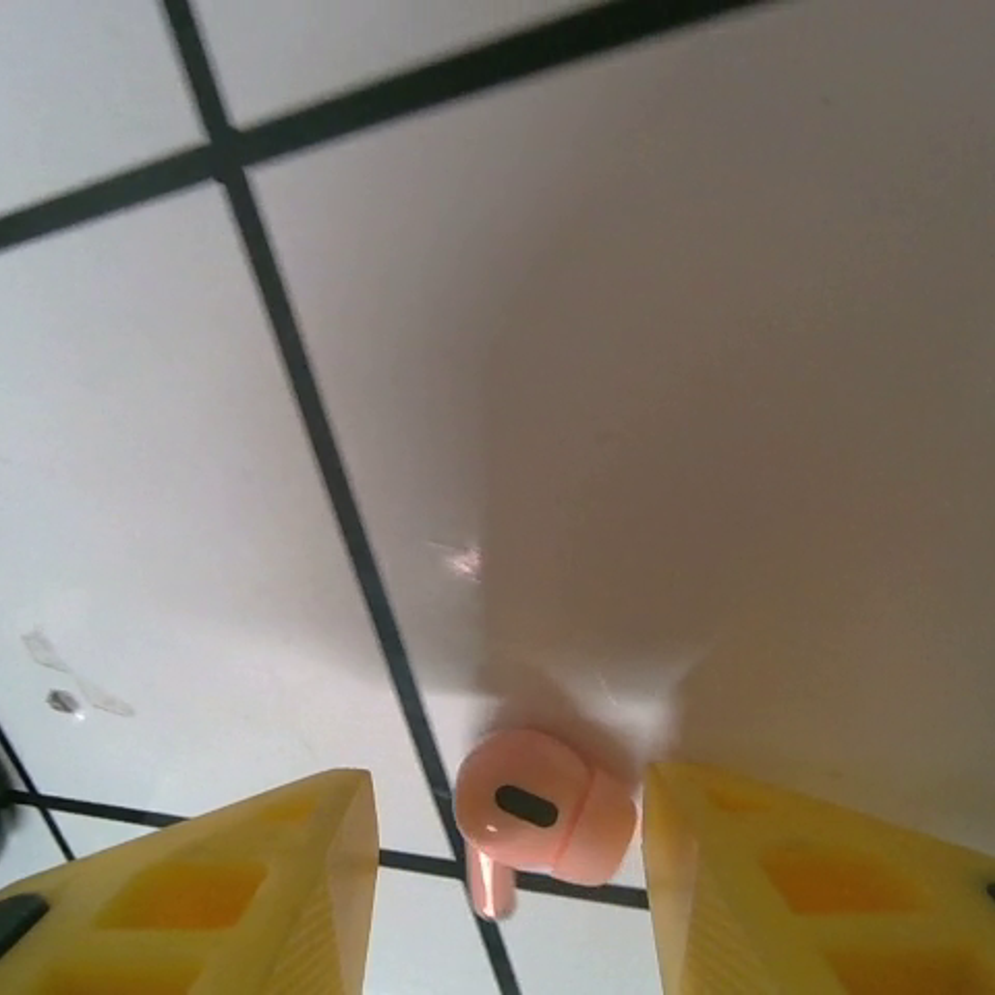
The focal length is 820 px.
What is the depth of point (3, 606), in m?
0.139
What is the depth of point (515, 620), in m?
0.096
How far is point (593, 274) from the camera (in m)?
0.075
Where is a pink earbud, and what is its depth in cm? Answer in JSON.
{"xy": [537, 809], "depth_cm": 9.3}
